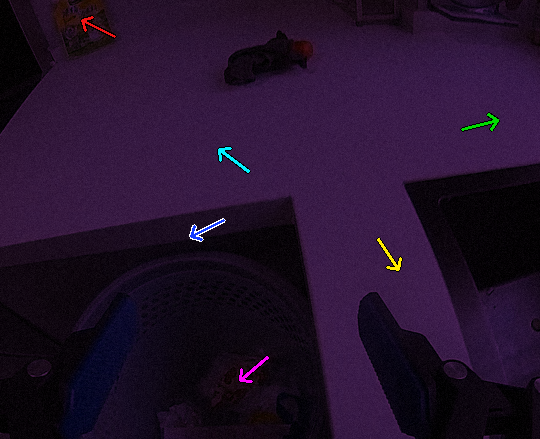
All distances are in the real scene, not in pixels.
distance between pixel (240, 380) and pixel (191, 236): 26.0 centimeters
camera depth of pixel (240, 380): 44.6 centimeters
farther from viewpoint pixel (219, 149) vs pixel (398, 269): pixel (219, 149)
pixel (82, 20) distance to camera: 58.2 centimeters
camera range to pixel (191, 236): 30.2 centimeters
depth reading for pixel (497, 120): 31.0 centimeters
